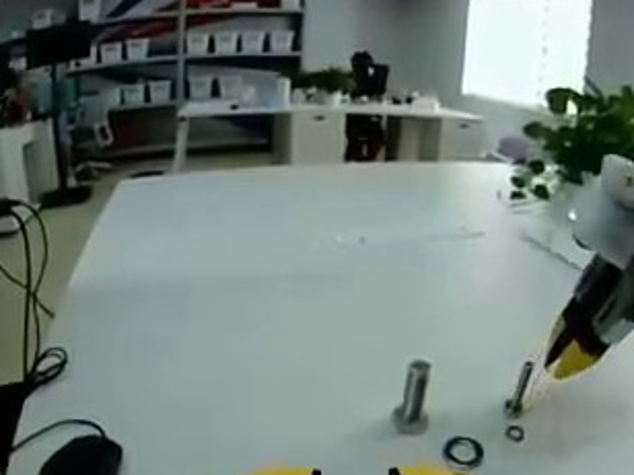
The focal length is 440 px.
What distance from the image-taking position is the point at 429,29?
5.036m

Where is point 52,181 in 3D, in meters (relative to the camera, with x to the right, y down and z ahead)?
(-2.654, -0.606, 3.764)

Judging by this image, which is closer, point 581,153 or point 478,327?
point 478,327

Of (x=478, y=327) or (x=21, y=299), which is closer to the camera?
(x=478, y=327)

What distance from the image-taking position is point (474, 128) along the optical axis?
3.671 metres

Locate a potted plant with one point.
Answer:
(602,147)

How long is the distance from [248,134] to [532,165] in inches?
188.39

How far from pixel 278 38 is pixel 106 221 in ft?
17.430

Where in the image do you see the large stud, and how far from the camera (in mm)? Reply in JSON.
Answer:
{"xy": [416, 395], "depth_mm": 345}

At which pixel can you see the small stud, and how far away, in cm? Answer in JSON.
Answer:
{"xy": [519, 387], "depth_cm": 36.5}

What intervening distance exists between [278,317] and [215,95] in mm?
5498

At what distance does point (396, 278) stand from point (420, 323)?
123 millimetres

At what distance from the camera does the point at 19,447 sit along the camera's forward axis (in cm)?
30.2

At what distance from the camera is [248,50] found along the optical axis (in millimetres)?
5393

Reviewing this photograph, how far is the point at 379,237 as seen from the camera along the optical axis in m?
0.777

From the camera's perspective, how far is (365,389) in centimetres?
41.0

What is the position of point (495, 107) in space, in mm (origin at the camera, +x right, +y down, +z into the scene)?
(1725, -1311, 3911)

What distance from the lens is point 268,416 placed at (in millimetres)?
374

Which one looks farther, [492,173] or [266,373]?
[492,173]

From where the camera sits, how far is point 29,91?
368.0 cm
